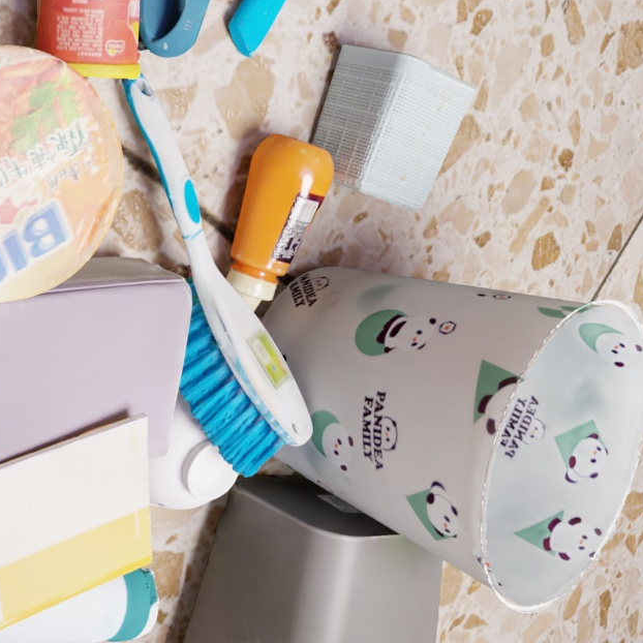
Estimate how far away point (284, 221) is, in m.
0.728
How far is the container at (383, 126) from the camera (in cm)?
78.4
